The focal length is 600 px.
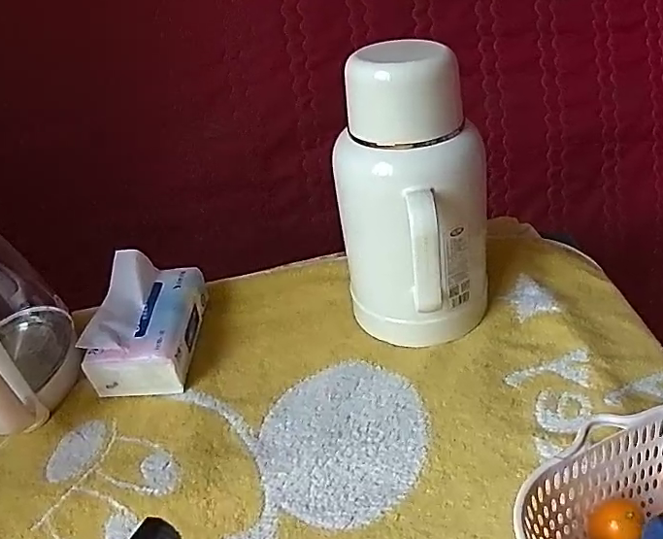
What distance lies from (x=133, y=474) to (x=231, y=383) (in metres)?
0.123

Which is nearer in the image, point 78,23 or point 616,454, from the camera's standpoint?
point 616,454

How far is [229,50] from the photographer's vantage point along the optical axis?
914mm

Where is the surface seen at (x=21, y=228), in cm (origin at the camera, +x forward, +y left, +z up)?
(102.3, 58.6, 9.3)

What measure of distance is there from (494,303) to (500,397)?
0.121 metres

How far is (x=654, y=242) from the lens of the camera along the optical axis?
3.187ft

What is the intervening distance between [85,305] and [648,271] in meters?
1.057

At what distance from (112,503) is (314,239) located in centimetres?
66.1

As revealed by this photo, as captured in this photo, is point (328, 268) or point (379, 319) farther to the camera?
point (328, 268)

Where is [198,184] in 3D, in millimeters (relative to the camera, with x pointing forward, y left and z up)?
(990, 225, 147)

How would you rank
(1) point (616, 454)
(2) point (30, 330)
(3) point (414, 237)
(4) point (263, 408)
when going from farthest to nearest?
(2) point (30, 330)
(4) point (263, 408)
(3) point (414, 237)
(1) point (616, 454)

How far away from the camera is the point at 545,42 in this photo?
0.898 metres

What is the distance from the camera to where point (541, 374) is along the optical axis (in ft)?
1.523

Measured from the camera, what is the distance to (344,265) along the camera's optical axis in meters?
0.615

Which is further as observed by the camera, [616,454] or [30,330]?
[30,330]

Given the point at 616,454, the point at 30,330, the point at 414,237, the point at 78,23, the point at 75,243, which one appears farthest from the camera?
the point at 75,243

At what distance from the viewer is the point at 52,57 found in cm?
91.2

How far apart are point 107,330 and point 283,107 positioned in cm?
54.2

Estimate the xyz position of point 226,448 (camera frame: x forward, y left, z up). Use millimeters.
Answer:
(455, 85, -139)

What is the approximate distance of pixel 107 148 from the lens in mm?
968

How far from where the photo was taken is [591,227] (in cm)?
97.6

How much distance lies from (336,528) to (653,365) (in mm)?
305

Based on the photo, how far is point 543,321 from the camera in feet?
1.682
